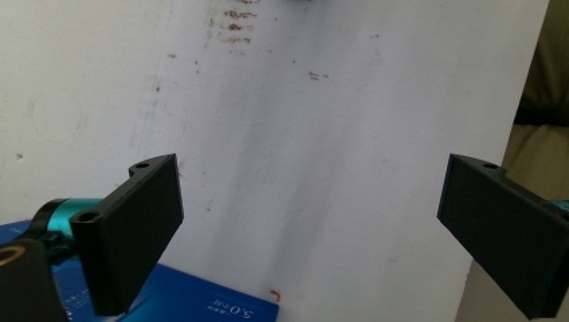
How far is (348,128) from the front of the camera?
0.24 meters

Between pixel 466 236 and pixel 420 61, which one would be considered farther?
pixel 420 61

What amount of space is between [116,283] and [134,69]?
0.24 m

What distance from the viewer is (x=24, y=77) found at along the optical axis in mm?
270

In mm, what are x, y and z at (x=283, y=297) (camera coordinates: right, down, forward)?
(-1, 115, 246)

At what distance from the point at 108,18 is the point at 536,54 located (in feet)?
1.57

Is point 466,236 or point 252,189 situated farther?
point 252,189

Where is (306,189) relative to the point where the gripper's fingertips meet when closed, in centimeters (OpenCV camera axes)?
(0.9, 1.7, 13.1)

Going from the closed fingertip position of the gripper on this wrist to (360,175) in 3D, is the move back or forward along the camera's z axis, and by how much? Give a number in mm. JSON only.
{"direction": "forward", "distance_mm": 127}

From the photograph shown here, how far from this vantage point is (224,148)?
25.1 centimetres

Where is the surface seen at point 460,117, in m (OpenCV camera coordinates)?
(0.141, -0.035, 0.232)

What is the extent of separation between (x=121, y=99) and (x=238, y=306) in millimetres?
205

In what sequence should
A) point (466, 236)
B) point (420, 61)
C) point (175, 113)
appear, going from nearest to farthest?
point (466, 236), point (420, 61), point (175, 113)

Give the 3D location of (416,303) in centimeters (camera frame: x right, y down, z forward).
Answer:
(10.8, 11.7, 23.6)

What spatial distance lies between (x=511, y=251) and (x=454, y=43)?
0.21 m

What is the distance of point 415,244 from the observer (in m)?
0.24

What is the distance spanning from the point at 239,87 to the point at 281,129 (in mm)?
51

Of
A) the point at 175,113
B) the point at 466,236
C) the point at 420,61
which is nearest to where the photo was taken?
the point at 466,236

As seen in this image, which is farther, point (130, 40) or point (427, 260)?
point (130, 40)

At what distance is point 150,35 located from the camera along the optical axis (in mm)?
257

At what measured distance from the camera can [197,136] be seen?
0.25 metres

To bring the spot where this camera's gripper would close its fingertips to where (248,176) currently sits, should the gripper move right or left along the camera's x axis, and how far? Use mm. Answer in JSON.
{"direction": "left", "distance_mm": 40}

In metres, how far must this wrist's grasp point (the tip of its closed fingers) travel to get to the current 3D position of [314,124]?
0.14

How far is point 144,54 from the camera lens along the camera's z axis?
258 mm

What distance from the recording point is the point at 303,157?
9.63 inches

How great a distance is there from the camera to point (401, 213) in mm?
237

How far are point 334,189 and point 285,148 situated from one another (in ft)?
0.18
